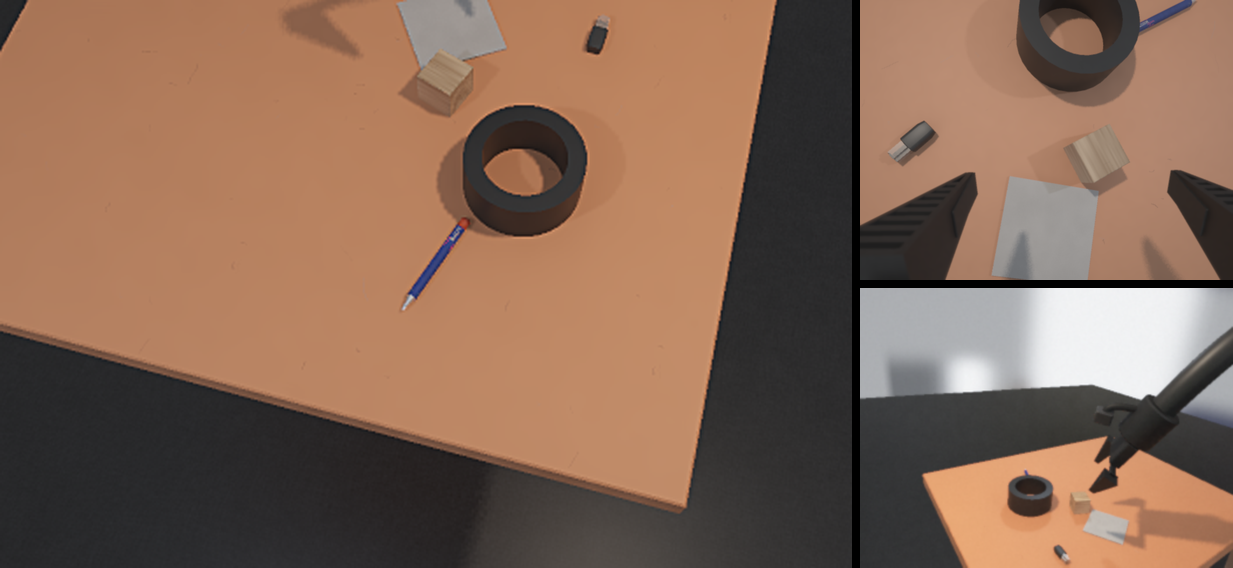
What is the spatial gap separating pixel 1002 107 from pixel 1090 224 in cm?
14.0

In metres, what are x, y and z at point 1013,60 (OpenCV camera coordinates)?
(-0.032, -0.079, 0.269)

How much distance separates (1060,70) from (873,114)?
0.561 ft

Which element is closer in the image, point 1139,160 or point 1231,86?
point 1139,160

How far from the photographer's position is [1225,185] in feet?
0.94

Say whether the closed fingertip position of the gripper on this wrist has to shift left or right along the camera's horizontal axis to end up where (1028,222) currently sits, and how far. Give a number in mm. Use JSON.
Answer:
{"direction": "left", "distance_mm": 29}

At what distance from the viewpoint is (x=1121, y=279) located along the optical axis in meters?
0.25

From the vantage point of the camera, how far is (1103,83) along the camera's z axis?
0.28 meters

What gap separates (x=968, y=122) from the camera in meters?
0.25

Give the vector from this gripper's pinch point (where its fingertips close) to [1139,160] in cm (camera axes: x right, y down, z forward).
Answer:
(8.2, 0.0, 14.2)

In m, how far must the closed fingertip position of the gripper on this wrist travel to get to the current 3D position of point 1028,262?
0.14

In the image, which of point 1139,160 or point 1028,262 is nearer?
point 1028,262

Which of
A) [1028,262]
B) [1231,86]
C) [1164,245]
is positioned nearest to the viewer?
[1028,262]

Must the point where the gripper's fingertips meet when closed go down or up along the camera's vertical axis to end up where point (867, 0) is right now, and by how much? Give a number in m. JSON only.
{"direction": "up", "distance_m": 0.153}

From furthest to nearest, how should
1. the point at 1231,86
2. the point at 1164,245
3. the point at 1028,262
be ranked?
the point at 1231,86
the point at 1164,245
the point at 1028,262

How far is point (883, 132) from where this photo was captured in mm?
240

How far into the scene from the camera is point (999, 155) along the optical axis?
25.3cm

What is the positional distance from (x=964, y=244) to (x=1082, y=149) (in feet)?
0.43

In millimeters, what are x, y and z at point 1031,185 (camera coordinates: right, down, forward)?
(-14, 42, 251)

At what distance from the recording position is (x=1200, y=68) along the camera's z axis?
303 mm

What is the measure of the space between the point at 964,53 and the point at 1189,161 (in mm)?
255

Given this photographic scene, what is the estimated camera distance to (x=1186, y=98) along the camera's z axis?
0.965ft

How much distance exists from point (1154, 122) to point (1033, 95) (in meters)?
0.13

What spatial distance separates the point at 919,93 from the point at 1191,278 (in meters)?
0.32

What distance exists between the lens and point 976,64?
0.860 ft

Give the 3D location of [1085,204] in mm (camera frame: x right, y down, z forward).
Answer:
(37, 61, 257)
